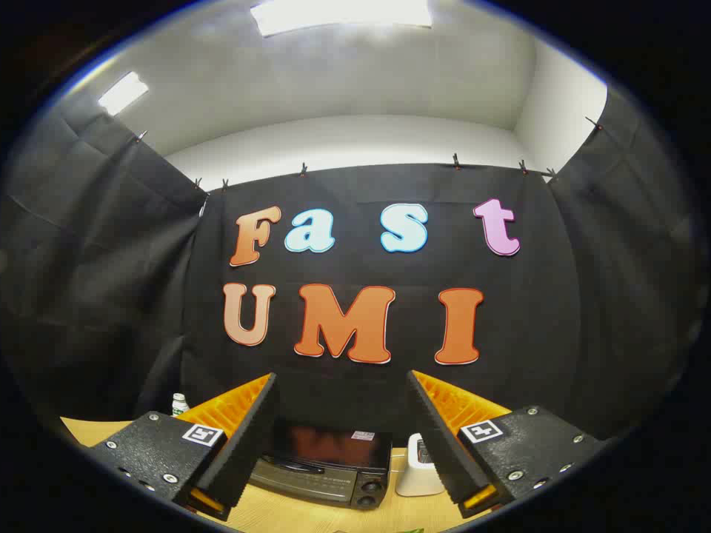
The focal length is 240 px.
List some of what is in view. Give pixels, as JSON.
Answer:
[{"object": "black toaster oven", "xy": [324, 468]}, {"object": "wooden table", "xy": [304, 517]}, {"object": "small white appliance", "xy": [418, 468]}]

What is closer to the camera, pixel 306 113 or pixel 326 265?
pixel 326 265

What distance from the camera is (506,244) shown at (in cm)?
77.9

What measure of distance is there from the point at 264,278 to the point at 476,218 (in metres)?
0.876

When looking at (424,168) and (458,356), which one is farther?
(424,168)

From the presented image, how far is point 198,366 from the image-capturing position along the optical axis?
0.828 metres

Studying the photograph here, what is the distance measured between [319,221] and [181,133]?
2755 millimetres

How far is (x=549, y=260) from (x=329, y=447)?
112.0cm

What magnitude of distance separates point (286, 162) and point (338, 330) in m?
1.862

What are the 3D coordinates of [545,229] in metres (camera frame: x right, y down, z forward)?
(0.788, -0.187, 0.763)

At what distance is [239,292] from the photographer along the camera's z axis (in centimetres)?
92.0

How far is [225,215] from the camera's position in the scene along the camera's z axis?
111.7 cm

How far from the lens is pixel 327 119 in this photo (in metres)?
2.131

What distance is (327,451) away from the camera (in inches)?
22.85

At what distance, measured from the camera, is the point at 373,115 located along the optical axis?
6.835 ft

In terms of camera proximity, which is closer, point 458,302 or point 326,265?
point 458,302

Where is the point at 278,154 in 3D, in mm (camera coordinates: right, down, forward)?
(-720, -1244, 2011)

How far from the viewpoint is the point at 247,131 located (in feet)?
7.430
